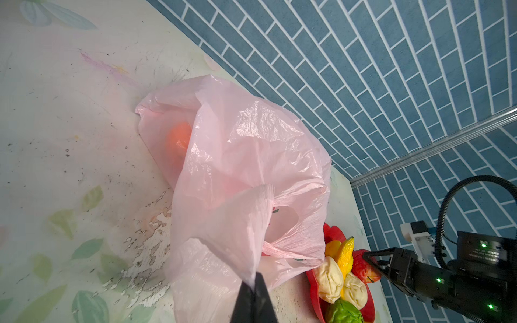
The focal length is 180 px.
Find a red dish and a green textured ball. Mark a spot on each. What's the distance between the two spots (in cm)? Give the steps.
Red dish: pixel (332, 233), depth ~ 47.1 cm
Green textured ball: pixel (342, 312), depth ~ 35.8 cm
Offset across the image ~ 11.6 cm
Depth offset = 47.1 - 35.8 = 11.3 cm
Straight-line distance = sqrt(offset across the image**2 + depth offset**2) = sqrt(11.6**2 + 11.3**2) = 16.2 cm
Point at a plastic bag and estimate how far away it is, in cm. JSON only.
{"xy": [243, 125], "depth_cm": 25.9}
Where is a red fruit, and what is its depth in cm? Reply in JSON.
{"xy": [363, 270], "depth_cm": 43.6}
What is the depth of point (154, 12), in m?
0.431
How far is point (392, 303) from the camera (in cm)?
68.3
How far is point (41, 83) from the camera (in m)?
0.226
